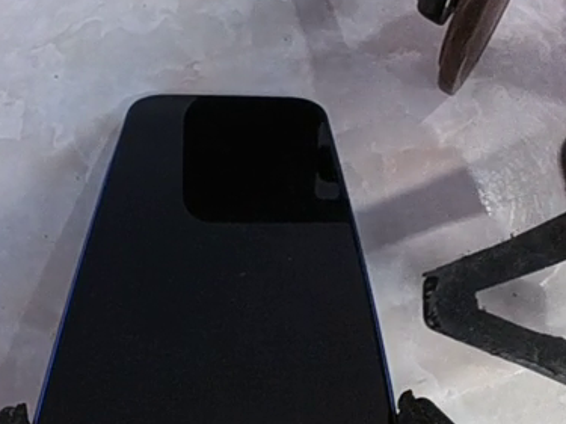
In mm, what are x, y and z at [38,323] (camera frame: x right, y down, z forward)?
(-82, 39, 166)

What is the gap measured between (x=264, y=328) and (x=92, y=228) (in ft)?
0.17

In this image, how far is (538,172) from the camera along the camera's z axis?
0.21 meters

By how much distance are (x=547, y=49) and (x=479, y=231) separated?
4.19 inches

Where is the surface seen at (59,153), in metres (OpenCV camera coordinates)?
(-0.082, -0.021, 0.184)

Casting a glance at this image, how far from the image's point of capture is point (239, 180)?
150 millimetres

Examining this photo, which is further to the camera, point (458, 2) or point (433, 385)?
point (433, 385)

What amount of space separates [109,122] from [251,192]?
0.250 feet

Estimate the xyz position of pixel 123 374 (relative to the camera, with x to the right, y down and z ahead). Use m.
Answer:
(-0.031, 0.033, 0.100)

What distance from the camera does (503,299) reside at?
7.55 inches

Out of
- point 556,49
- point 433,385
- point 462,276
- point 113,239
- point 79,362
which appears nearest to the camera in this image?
point 79,362

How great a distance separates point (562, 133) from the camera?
219 millimetres

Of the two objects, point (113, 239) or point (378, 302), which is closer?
point (113, 239)

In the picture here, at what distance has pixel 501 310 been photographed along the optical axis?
191 mm

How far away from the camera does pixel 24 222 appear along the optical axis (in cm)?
17.5

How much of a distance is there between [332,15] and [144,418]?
0.596 ft

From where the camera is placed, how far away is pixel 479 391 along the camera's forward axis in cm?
18.1

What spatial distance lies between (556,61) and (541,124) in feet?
0.13

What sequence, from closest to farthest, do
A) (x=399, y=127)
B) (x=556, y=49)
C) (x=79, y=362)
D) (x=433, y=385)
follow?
1. (x=79, y=362)
2. (x=433, y=385)
3. (x=399, y=127)
4. (x=556, y=49)

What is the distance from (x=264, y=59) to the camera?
20.7 centimetres

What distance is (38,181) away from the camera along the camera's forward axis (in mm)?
180

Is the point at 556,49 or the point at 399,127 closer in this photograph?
the point at 399,127

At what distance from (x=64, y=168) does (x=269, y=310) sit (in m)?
0.11
